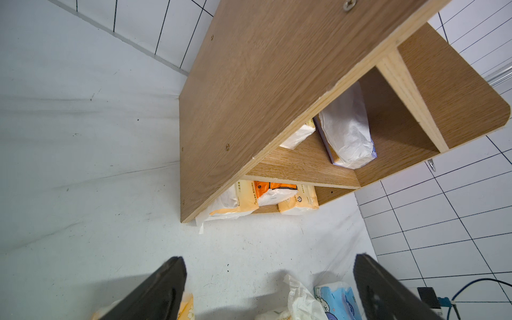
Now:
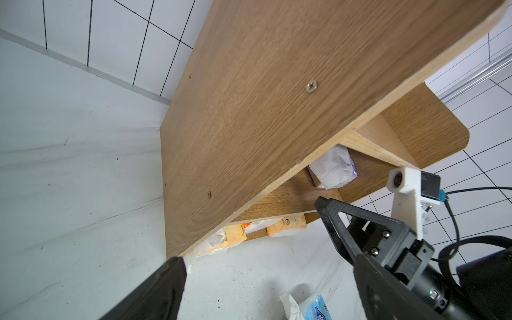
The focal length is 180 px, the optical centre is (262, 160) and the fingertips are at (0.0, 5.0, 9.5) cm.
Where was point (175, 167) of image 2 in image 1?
[192, 129]
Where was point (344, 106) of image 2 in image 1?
[389, 13]
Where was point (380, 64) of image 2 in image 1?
out of view
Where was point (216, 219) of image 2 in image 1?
[233, 168]
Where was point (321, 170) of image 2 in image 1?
[340, 144]
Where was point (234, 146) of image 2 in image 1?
[257, 92]
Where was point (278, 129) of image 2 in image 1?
[309, 62]
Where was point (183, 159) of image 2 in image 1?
[201, 120]
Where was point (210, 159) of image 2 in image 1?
[230, 112]
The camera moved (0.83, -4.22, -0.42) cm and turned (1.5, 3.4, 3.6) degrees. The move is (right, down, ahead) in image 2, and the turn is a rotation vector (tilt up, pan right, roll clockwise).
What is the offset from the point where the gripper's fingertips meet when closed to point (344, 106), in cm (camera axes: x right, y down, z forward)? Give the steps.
Same point in image 1: (389, 13)
Lens distortion: small
With the camera's turn undone = (389, 13) rotated by (-1.5, -3.4, -3.6) degrees = (363, 19)
Parallax in y = 19 − 106 = -87 px
Pixels from centre = 19 − 160 = -141 px
Depth = (focal length × move down − pixels from centre × move ahead) ÷ parallax = (180 × (-4.22) − (-141) × (-0.42)) ÷ (-87) = (-759.6 − 59.22) ÷ (-87) = -818.82 ÷ (-87) = 9.4 cm
Right of the camera ≈ 4.3 cm
Down from the camera ≈ -2.6 cm
From the fingertips = (right, down, depth) − fingertips = (4.3, -2.6, 9.4) − (0.0, 5.0, 9.5) = (4.3, -7.6, -0.1) cm
Between the fingers? no
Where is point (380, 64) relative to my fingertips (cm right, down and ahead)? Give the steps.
Same point in image 1: out of view, so can't triangulate
Depth by eye ≈ 9.0 cm
Right of the camera ≈ 5.9 cm
Down from the camera ≈ -4.5 cm
From the fingertips = (right, down, depth) − fingertips = (5.9, -4.5, 9.0) − (0.0, 5.0, 9.5) = (5.9, -9.5, -0.5) cm
Between the fingers? no
